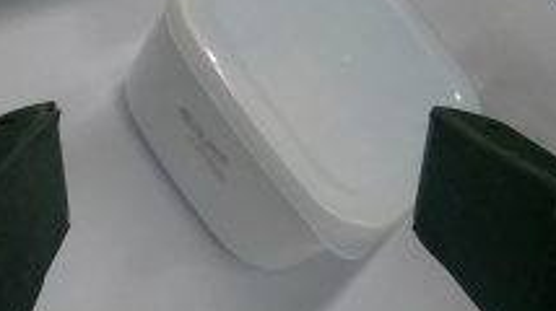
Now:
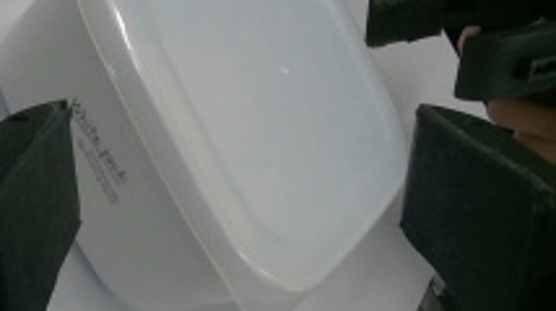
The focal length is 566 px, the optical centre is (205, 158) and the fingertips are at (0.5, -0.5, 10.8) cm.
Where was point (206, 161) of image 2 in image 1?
[286, 138]
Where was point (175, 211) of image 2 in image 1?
[269, 180]
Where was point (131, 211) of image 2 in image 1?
[235, 186]
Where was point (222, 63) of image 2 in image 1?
[291, 63]
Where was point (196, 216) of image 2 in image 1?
[284, 180]
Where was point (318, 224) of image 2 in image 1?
[394, 178]
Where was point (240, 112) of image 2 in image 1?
[311, 99]
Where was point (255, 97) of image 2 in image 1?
[324, 85]
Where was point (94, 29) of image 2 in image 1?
[187, 55]
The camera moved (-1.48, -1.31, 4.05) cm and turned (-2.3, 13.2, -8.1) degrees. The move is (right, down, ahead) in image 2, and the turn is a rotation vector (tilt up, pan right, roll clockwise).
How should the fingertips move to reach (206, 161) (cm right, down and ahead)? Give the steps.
Match in image 1: (286, 138)
Lens distortion: small
Corrected for the turn = (286, 138) rotated by (2.3, -13.2, 8.1) degrees = (159, 118)
Parallax in x = 159 − 206 = -47 px
Pixels from centre = 159 − 205 = -46 px
Depth = (focal length × move right − pixels from centre × move ahead) / parallax = (566 × (-1.48) − (-46) × 4.05) / (-47) = (-837.68 − (-186.3)) / (-47) = -651.38 / (-47) = 13.9 cm
Right of the camera = (x − centre x) × depth / focal length = (206 − 205) × 13.9 / 566 = 0.0 cm
Down from the camera = (y − centre y) × depth / focal length = (161 − 158) × 13.9 / 566 = 0.1 cm
Offset = (right, down, depth) − fingertips = (0.0, 0.1, 13.9) − (0.5, -0.5, 10.8) = (-0.5, 0.6, 3.1) cm
Is that point where the fingertips would close? no
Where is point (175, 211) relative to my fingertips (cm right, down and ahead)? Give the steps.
Match in image 1: (269, 180)
Lens distortion: small
Corrected for the turn = (269, 180) rotated by (2.3, -13.2, 8.1) degrees = (136, 157)
Parallax in y = 157 − 211 = -54 px
Pixels from centre = 157 − 158 = -1 px
Depth = (focal length × move down − pixels from centre × move ahead) / parallax = (566 × (-1.31) − (-1) × 4.05) / (-54) = (-741.46 − (-4.05)) / (-54) = -737.41 / (-54) = 13.7 cm
Right of the camera = (x − centre x) × depth / focal length = (175 − 205) × 13.7 / 566 = -0.7 cm
Down from the camera = (y − centre y) × depth / focal length = (211 − 158) × 13.7 / 566 = 1.3 cm
Offset = (right, down, depth) − fingertips = (-0.7, 1.3, 13.7) − (0.5, -0.5, 10.8) = (-1.2, 1.8, 2.9) cm
Is that point where the fingertips would close? no
